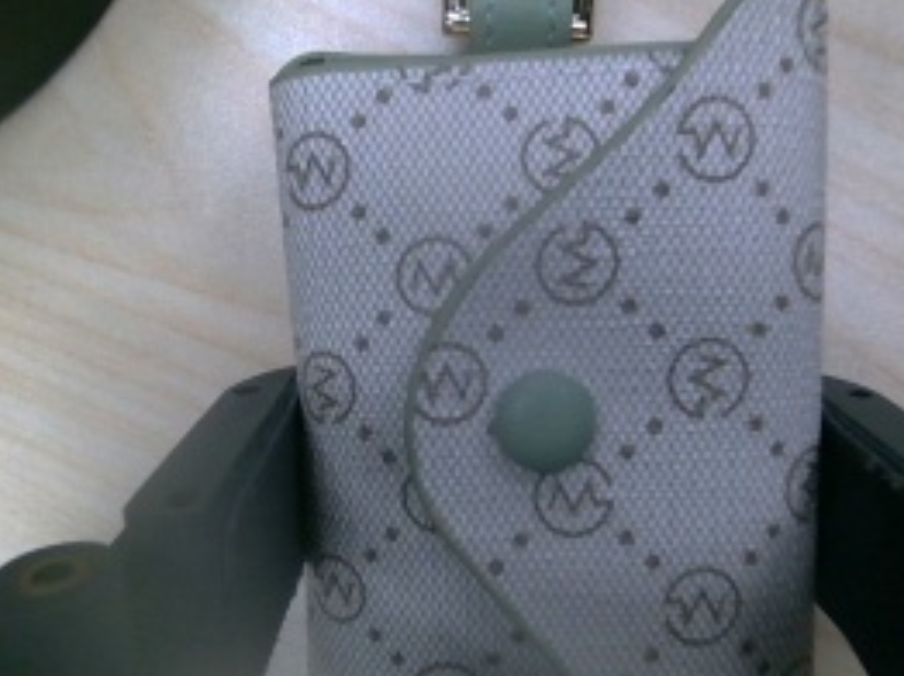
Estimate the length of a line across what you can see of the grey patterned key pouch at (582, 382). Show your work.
Actual size ≈ 5.4 cm
Edge pixels: (301, 382), (819, 382)
Apparent size = 819 - 301 = 518 px
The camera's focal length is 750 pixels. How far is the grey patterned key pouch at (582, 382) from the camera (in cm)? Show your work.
Depth = focal length · actual size / apparent size = 750 · 5.4 / 518 = 7.8 cm
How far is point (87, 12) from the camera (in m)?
0.10
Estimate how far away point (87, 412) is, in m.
0.11
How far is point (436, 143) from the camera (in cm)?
8.1
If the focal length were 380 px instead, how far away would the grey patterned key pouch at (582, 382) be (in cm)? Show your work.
Depth = focal length · actual size / apparent size = 380 · 5.4 / 518 = 4.0 cm
